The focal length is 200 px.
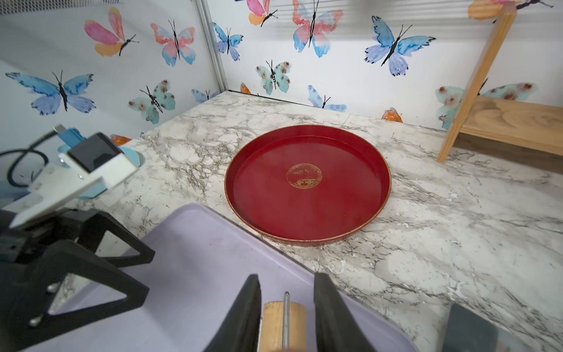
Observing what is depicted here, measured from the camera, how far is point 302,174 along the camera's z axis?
394 mm

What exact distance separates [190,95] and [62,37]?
334 millimetres

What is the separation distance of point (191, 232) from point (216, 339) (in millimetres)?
292

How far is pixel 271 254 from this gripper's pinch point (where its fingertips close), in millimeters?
190

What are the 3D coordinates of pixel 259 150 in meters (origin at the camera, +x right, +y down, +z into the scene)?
(-0.054, -0.053, 0.462)

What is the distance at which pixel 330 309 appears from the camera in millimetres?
69

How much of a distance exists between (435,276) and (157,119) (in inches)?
32.17

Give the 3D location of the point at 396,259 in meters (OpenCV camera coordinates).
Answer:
(0.151, 0.105, 0.262)

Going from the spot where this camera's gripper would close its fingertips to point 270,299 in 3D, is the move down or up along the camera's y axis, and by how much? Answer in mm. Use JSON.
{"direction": "down", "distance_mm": 91}

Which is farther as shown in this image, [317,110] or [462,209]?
[317,110]

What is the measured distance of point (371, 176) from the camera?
14.57 inches

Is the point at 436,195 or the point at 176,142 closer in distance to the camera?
the point at 436,195

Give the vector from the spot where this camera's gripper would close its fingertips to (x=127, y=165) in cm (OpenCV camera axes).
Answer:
(-15.1, -5.9, 9.5)

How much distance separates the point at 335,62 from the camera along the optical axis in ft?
1.808

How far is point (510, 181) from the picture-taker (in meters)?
0.339

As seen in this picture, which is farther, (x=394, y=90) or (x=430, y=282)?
(x=394, y=90)

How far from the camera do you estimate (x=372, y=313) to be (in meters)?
0.212

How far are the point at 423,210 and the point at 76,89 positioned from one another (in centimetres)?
82.0

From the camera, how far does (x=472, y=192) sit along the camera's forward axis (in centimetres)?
33.0

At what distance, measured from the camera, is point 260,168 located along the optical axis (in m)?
0.421

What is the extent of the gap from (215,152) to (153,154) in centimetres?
17.0

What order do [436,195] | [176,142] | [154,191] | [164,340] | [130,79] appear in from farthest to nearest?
1. [130,79]
2. [176,142]
3. [154,191]
4. [436,195]
5. [164,340]

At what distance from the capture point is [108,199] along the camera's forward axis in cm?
39.7

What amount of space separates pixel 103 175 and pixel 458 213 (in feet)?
1.494

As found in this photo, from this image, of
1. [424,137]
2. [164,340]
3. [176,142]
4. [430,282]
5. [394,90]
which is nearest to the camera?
[164,340]

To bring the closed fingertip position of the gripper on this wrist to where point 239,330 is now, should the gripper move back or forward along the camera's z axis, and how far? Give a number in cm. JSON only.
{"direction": "back", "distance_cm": 3.2}

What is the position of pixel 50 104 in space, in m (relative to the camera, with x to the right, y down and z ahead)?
(-0.564, -0.158, 0.476)
